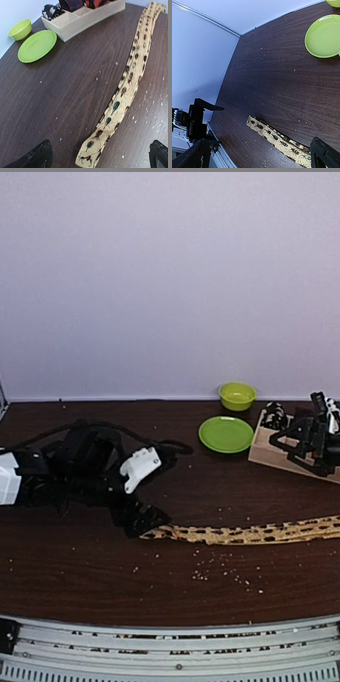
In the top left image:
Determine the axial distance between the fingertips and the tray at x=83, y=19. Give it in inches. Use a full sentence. Along the gripper's pointing direction, the tray at x=83, y=19 lies ahead of the fingertips by 13.1 inches.
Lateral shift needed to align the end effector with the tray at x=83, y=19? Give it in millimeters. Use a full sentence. The left/right gap between the gripper fingers and the tray at x=83, y=19 measures 59 millimeters to the left.
